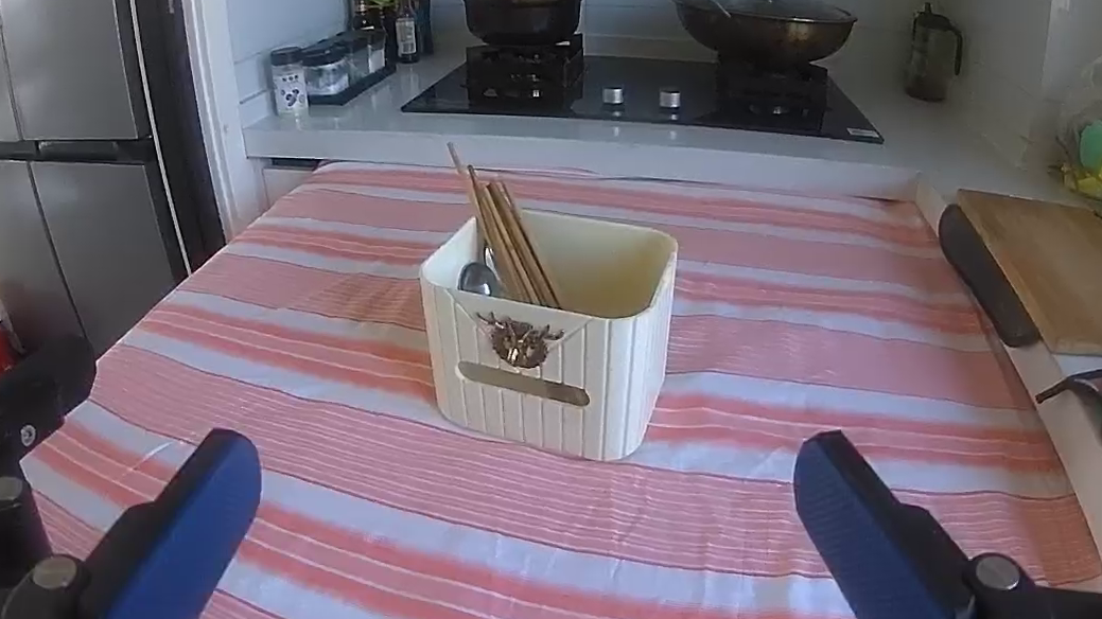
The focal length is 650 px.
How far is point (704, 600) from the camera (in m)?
0.331
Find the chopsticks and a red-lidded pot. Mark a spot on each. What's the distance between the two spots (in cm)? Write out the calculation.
Chopsticks: pixel (510, 234), depth ≈ 50.3 cm
Red-lidded pot: pixel (526, 6), depth ≈ 103.4 cm
Difference in the image plane ≈ 38.3 cm
Depth difference = 103.4 − 50.3 = 53.1 cm
Distance = √(difference in the image plane² + depth difference²) = √(38.3² + 53.1²) = 65.5 cm
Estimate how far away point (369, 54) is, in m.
1.183
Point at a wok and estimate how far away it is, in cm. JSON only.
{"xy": [759, 22], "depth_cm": 89.7}
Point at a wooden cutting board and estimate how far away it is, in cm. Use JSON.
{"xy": [1078, 271], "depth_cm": 47.9}
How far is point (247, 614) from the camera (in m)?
0.319
